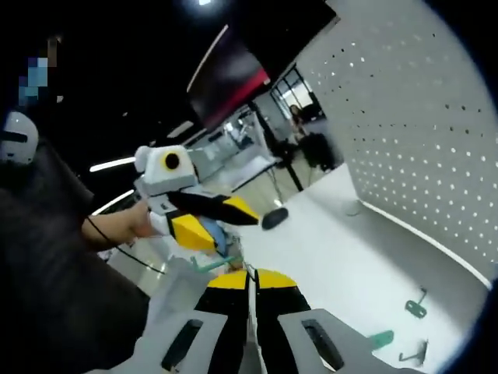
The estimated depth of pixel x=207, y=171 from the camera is 17.4 feet.
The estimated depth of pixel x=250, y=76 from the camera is 1.8 feet.
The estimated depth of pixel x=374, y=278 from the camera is 0.6 feet.
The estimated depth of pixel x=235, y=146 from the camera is 16.6 feet.
